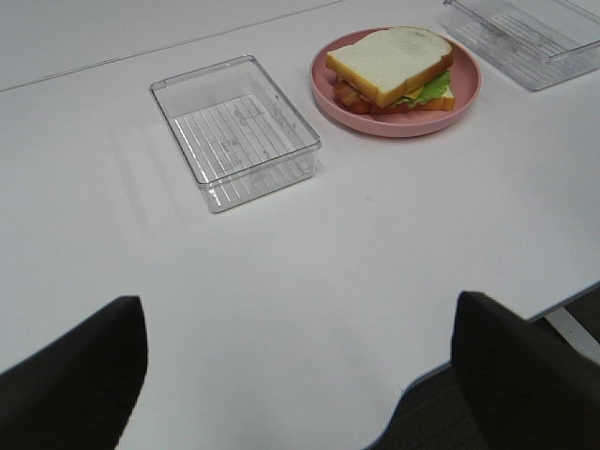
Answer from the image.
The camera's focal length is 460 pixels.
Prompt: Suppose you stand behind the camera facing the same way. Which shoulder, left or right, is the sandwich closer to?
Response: right

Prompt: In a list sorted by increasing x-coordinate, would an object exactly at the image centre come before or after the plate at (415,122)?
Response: before

